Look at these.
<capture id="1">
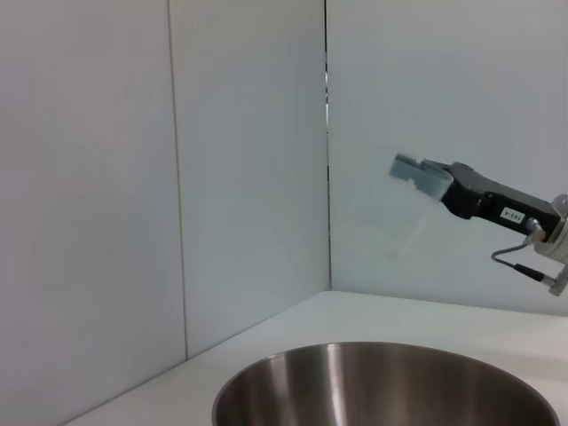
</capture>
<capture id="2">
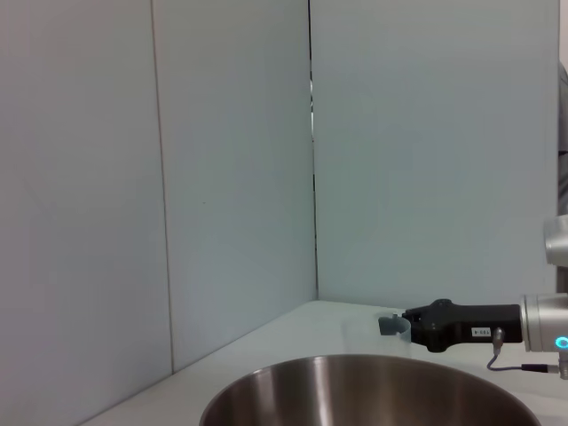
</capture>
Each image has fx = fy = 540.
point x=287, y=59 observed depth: 35.0 inches
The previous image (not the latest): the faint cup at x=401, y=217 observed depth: 36.4 inches
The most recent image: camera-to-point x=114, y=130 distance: 22.8 inches
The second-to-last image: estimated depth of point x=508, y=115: 32.1 inches
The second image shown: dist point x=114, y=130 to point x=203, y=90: 6.5 inches
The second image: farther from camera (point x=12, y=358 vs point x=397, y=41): Point x=397, y=41
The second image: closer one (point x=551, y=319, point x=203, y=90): Point x=551, y=319
